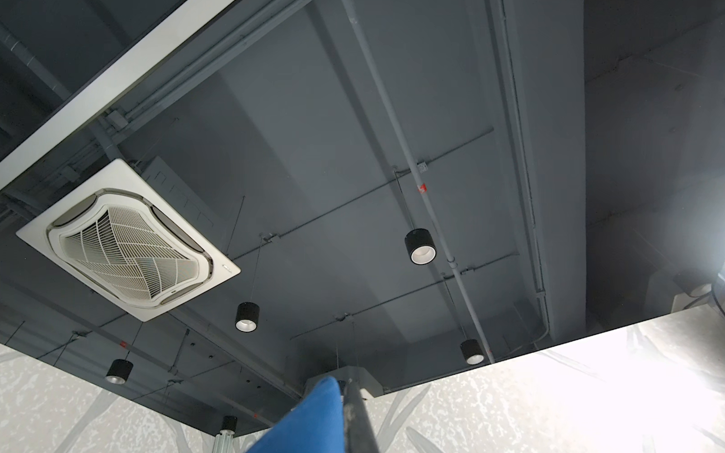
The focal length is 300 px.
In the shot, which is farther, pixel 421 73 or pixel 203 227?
pixel 421 73

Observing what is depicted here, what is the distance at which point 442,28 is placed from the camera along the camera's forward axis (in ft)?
6.72

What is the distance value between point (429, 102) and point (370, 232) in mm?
1229

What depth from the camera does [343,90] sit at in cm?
221.0

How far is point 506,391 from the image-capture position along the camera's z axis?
58.9cm

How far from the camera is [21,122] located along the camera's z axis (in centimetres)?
189.7

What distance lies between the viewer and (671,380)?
520 millimetres

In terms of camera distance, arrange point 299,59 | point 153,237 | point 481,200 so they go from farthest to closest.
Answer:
1. point 481,200
2. point 299,59
3. point 153,237

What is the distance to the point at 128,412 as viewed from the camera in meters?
0.57

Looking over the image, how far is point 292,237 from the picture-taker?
296.7cm

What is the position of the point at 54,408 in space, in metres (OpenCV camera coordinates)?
(-0.524, 0.288, 0.467)

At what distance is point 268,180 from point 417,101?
4.384ft

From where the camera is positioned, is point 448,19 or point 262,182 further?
point 262,182

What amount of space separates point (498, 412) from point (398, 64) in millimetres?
2071

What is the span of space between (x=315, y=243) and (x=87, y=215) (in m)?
1.83

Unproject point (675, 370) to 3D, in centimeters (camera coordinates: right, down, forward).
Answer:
(48.6, 21.0, 52.7)

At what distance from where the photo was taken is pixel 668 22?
2.28m

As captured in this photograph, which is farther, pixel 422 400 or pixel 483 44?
pixel 483 44

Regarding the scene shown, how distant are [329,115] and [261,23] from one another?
0.85 metres

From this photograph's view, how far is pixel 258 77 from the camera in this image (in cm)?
207.1

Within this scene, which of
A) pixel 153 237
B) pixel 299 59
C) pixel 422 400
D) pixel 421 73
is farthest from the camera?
pixel 421 73

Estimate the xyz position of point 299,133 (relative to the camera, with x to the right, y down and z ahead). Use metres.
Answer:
(-0.500, -0.684, 2.353)

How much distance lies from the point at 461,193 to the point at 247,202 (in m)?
1.94
